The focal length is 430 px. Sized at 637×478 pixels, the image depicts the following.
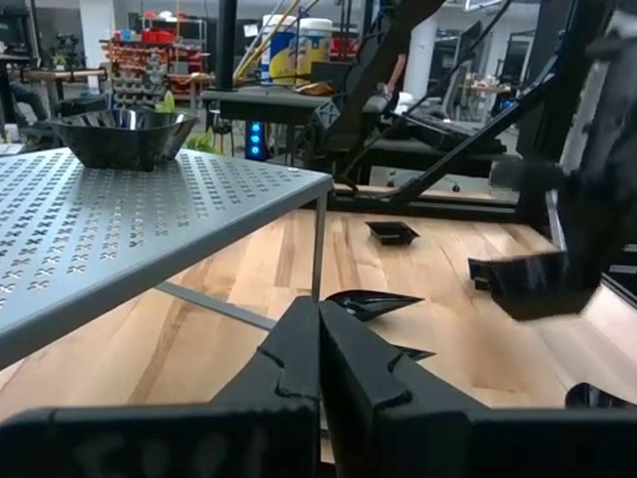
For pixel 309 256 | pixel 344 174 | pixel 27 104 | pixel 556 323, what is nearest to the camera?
pixel 556 323

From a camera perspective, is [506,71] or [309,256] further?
[506,71]

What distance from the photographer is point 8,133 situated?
3.031 m

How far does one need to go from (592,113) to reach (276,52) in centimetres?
114.6

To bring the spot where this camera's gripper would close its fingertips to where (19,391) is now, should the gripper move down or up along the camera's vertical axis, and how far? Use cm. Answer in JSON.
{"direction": "down", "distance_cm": 9.8}

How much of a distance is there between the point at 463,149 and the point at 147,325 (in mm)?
586

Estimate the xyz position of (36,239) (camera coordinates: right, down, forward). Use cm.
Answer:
(-13.3, 0.0, 19.1)

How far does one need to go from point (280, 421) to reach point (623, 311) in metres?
0.580

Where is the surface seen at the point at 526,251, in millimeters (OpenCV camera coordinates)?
(294, 18, 636)

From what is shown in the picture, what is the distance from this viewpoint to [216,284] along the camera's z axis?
19.20 inches

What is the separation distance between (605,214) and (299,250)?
0.341 m

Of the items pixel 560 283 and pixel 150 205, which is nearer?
pixel 150 205

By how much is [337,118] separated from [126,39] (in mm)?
3640

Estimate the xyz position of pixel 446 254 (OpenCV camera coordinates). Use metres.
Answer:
(0.174, 0.021, 0.606)

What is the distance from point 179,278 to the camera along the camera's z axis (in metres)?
0.493

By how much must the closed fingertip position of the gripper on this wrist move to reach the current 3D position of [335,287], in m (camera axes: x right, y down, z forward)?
(0.017, 0.036, 0.392)

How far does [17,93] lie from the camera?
121.19 inches

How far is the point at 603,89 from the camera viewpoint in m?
0.369

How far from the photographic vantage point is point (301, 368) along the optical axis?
69mm

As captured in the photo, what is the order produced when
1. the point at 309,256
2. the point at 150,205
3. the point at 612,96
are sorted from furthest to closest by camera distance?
the point at 309,256 > the point at 612,96 > the point at 150,205

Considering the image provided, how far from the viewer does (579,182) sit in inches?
14.77

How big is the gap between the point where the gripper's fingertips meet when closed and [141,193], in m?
0.203

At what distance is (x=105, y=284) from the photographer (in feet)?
0.533

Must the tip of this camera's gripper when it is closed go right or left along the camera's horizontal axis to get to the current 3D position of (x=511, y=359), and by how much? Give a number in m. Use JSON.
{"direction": "right", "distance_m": 0.175}

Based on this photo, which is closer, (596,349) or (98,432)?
(98,432)

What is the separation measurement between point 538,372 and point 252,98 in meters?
0.867

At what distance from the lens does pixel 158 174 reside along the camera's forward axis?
312 millimetres
